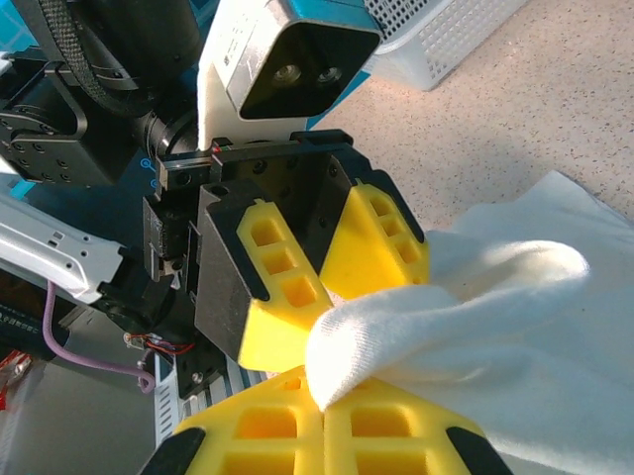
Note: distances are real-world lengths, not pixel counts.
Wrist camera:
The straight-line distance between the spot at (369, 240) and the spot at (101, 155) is 6.2 in.
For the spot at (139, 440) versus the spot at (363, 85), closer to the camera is the spot at (139, 440).
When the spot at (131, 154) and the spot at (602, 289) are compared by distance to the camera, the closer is the spot at (131, 154).
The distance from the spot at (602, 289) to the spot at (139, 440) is 20.4 in.
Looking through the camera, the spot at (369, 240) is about 6.4 in away.
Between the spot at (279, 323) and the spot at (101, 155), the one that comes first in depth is the spot at (279, 323).
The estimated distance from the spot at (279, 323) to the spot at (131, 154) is 6.8 in.
